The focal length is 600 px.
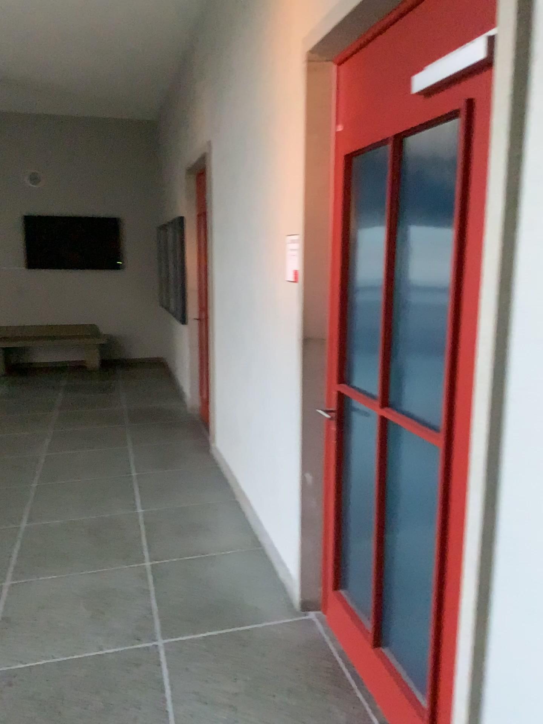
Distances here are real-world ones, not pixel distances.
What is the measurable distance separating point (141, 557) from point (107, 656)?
0.79m

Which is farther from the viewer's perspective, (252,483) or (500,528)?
(252,483)

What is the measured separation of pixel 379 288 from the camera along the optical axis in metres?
2.39

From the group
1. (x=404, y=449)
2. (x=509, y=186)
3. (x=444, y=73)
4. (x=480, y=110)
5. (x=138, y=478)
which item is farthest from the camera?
(x=138, y=478)

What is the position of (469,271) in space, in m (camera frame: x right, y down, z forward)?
(0.50, -0.21, 1.51)

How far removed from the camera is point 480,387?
141 cm

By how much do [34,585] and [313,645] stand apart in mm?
1415

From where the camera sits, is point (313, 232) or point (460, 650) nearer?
point (460, 650)

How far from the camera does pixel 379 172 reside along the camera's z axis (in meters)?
2.41

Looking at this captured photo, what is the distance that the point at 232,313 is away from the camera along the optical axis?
4262 mm

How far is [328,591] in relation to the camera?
2.69m

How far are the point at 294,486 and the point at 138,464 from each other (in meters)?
2.04

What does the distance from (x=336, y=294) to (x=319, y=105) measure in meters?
0.77

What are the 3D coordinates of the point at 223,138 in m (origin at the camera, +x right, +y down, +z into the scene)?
(-0.34, -1.55, 4.33)

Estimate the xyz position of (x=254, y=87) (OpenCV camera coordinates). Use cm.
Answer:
(-9, -150, 338)

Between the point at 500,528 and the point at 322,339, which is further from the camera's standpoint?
the point at 322,339

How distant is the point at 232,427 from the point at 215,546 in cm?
115

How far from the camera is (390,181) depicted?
1963 millimetres

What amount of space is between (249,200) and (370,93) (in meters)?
1.63

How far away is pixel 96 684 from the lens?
227cm

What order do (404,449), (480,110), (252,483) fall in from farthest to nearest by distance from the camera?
(252,483), (404,449), (480,110)

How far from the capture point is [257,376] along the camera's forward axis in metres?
3.57

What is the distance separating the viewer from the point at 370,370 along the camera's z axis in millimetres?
2549
